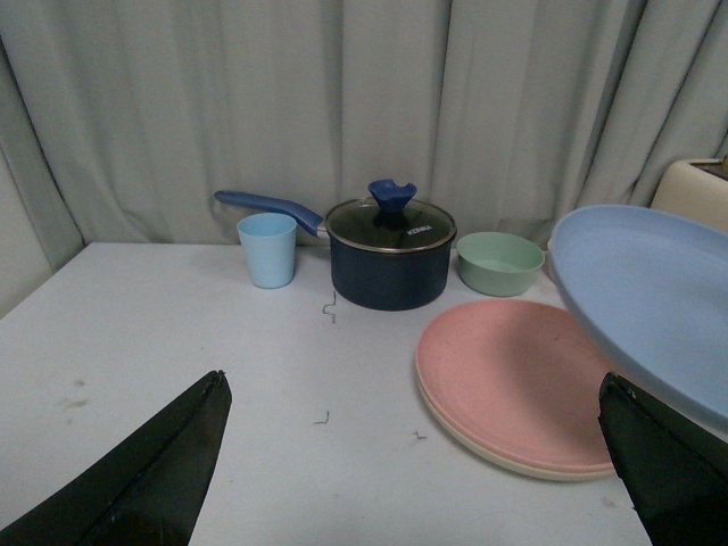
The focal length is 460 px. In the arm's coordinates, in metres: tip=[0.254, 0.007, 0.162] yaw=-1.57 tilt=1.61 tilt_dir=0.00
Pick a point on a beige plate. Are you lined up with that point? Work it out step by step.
Beige plate: at (516, 462)
Where the gripper would land if lowered vertically: below the image
Offset right in the image ≈ 0.120 m
Offset up in the image ≈ 0.166 m
Image right, in the arm's axes = (cos(yaw), sin(yaw)) = (cos(-1.57), sin(-1.57)) = (0.001, -1.000)
Image up, in the arm's axes = (-sin(yaw), cos(yaw)) = (1.000, 0.001)
Move = offset right · image right + offset up · image up = 0.120 · (0.001, -1.000) + 0.166 · (1.000, 0.001) = (0.166, -0.120) m
Target = tip + move = (0.254, 0.007) + (0.166, -0.120) = (0.420, -0.113) m
Length of the move = √(0.166² + (-0.120)²) = 0.205 m
Lined up (within 0.02 m)? 0.205 ≥ 0.02, so no
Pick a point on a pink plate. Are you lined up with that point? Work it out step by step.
Pink plate: at (512, 375)
Where the gripper would land if lowered vertically: below the image
Offset right in the image ≈ 0.152 m
Offset up in the image ≈ 0.281 m
Image right, in the arm's axes = (cos(yaw), sin(yaw)) = (cos(-1.57), sin(-1.57)) = (0.001, -1.000)
Image up, in the arm's axes = (-sin(yaw), cos(yaw)) = (1.000, 0.001)
Move = offset right · image right + offset up · image up = 0.152 · (0.001, -1.000) + 0.281 · (1.000, 0.001) = (0.281, -0.152) m
Target = tip + move = (0.254, 0.007) + (0.281, -0.152) = (0.535, -0.145) m
Length of the move = √(0.281² + (-0.152)²) = 0.319 m
Lined up (within 0.02 m)? 0.319 ≥ 0.02, so no
